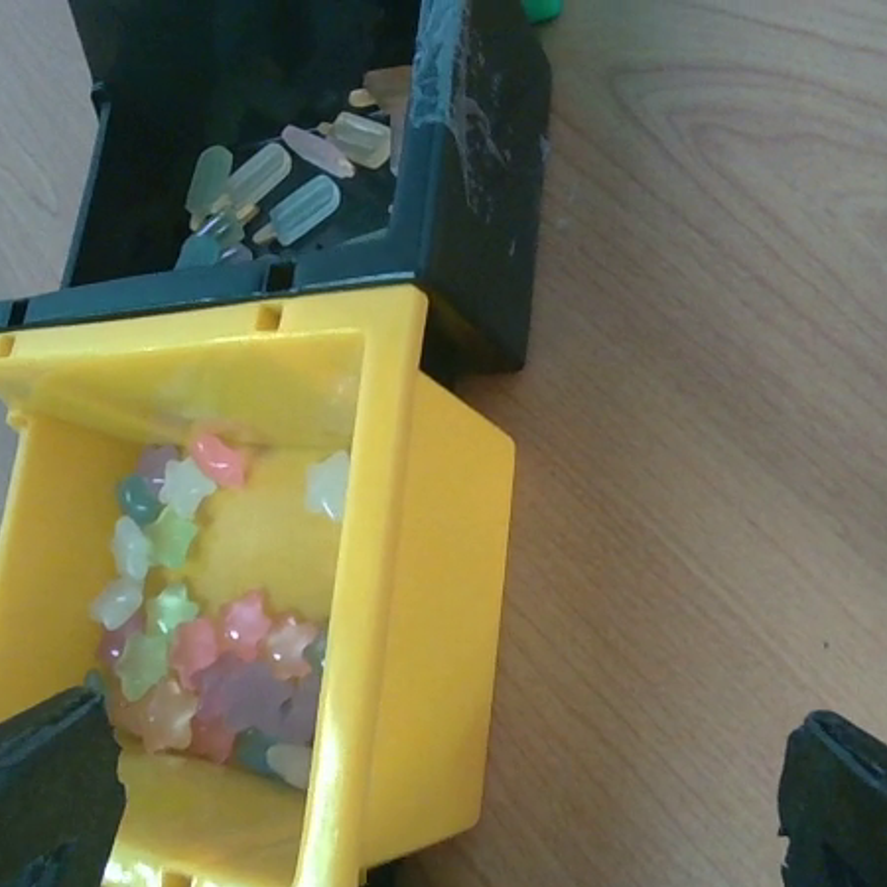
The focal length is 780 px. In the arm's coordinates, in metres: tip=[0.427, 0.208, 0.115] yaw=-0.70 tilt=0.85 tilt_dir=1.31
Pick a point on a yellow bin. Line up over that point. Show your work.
Yellow bin: pixel (229, 852)
Going straight down, the gripper lands at: (646, 728)
Offset right in the picture ≈ -0.066 m
Offset up in the picture ≈ -0.023 m
Picture right, in the arm's axes = (cos(yaw), sin(yaw)) = (cos(-0.70), sin(-0.70)) = (0.765, -0.644)
Picture up, in the arm's axes = (-sin(yaw), cos(yaw)) = (0.644, 0.765)
Move = offset right * picture right + offset up * picture up = -0.066 * (0.765, -0.644) + (-0.023) * (0.644, 0.765) = (-0.065, 0.025) m
Goal = tip + move = (0.427, 0.208) + (-0.065, 0.025) = (0.362, 0.233) m
Distance to move = sqrt((-0.065)^2 + 0.025^2) = 0.070 m
Lined up before moving (within 0.02 m)? 0.070 >= 0.02, so no
